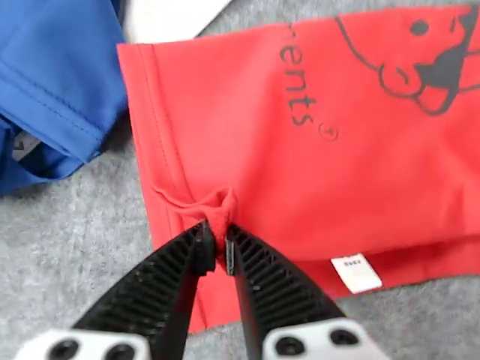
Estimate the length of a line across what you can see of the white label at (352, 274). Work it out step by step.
Real size ≈ 1.6 cm
Opposite edges: (342, 281), (369, 264)
Size in the image = √((369 − 342)² + (281 − 264)²) = 32 px
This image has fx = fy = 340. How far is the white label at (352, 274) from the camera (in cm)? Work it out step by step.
Distance = focal length × real size / size in the image = 340 × 1.6 / 32 = 17.0 cm
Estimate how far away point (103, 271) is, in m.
0.184
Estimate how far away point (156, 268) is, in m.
0.101
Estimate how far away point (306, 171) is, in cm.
16.6
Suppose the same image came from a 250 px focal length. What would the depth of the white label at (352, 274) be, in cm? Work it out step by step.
Distance = focal length × real size / size in the image = 250 × 1.6 / 32 = 12.5 cm
